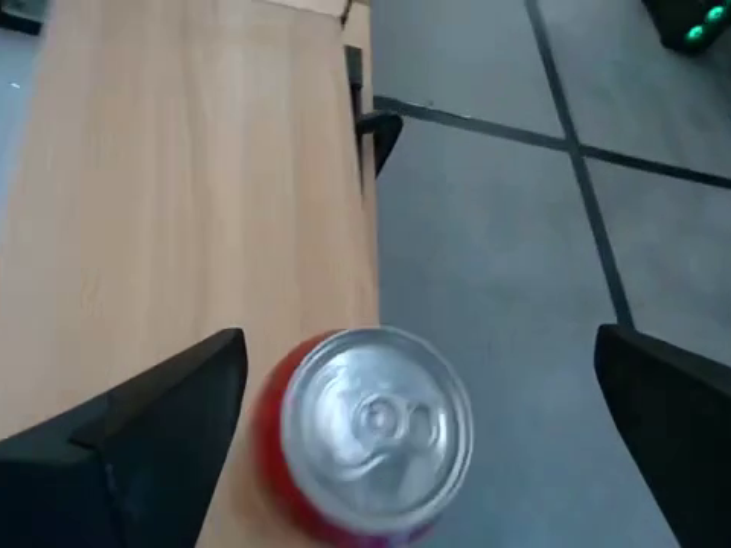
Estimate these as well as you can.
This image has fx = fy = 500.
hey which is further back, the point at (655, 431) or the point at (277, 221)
It's the point at (277, 221).
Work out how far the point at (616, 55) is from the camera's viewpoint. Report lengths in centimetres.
The point at (616, 55) sits about 218.4 centimeters away.
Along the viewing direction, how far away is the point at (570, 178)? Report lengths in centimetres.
It's roughly 169.0 centimeters from the lens.
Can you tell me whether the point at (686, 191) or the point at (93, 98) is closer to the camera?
Should be the point at (93, 98).
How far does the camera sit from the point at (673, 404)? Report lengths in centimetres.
Somewhere near 8.1 centimeters.
